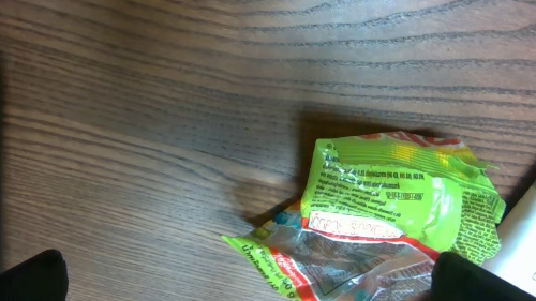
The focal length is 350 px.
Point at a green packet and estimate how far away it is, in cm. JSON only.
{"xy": [399, 190], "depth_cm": 16.1}
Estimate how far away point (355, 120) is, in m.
0.202
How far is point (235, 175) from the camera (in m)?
0.222
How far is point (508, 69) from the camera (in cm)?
18.5
